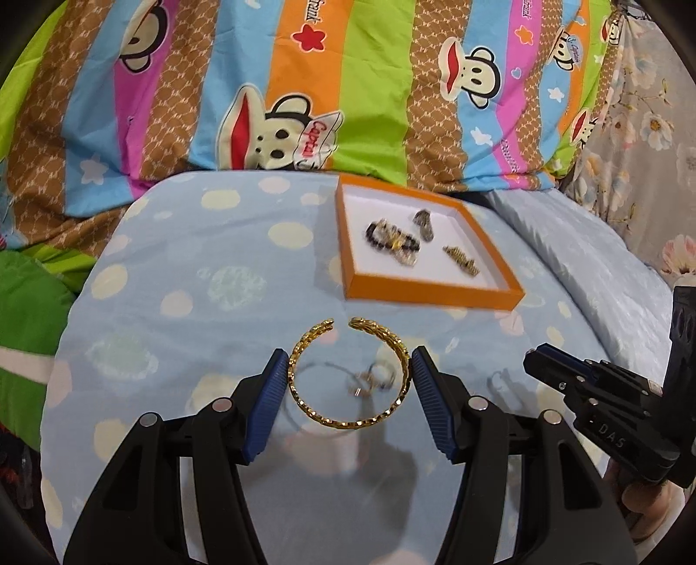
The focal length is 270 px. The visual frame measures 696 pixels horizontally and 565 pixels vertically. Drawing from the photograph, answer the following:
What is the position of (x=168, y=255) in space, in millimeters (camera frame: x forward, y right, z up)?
(220, -176, 26)

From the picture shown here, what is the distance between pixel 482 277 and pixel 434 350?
5.91 inches

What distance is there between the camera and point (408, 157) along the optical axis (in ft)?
1.523

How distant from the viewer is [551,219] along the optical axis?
0.488m

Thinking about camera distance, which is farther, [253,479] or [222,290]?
[222,290]

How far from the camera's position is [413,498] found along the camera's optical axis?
12.7 cm

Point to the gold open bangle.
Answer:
(348,378)

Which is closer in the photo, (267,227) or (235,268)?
(235,268)

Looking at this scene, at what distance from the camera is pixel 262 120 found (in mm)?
356

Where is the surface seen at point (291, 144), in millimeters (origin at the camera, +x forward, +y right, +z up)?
(409, -95, 235)

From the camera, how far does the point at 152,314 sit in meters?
0.175

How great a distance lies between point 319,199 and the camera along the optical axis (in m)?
0.349

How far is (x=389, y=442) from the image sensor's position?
0.508 feet

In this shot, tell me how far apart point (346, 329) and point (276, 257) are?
0.327ft

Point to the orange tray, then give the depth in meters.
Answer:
[431,294], 0.240 meters

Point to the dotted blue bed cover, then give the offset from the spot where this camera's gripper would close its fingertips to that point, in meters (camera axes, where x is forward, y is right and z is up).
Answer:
(209,270), offset (0.091, -0.126, 0.046)

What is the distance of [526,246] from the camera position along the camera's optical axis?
1.402 feet

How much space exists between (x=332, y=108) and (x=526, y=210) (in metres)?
0.442

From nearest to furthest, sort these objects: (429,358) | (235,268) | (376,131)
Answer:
(429,358) → (235,268) → (376,131)

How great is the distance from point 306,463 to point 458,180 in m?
0.555
